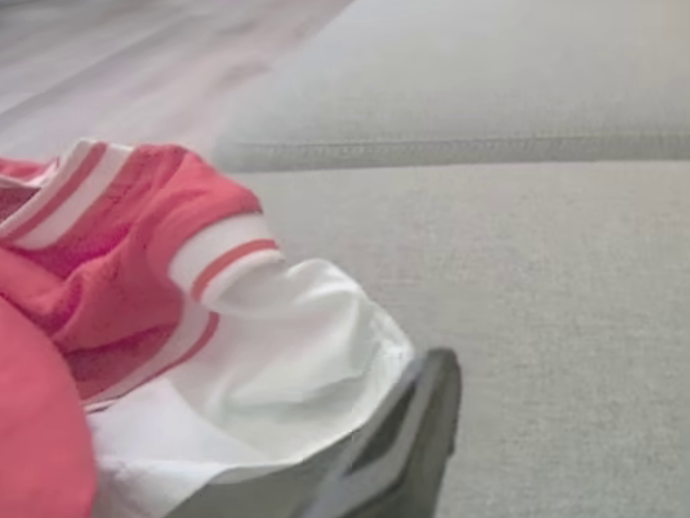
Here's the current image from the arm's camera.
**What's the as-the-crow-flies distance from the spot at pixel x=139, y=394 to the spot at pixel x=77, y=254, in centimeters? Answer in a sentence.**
The direct distance between the spot at pixel x=139, y=394 and the spot at pixel x=77, y=254 works out to 5.8 centimeters.

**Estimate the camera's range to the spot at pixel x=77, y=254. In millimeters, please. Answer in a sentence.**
From where the picture was taken, the spot at pixel x=77, y=254 is about 282 millimeters away.

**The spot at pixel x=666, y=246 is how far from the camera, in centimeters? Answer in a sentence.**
Looking through the camera, the spot at pixel x=666, y=246 is about 30.7 centimeters away.

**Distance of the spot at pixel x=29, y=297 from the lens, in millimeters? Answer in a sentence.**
Looking through the camera, the spot at pixel x=29, y=297 is about 271 millimeters away.

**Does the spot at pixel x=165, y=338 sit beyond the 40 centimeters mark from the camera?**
No

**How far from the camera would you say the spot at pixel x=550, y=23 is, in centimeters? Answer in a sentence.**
The distance from the camera to the spot at pixel x=550, y=23 is 74.2 centimeters.

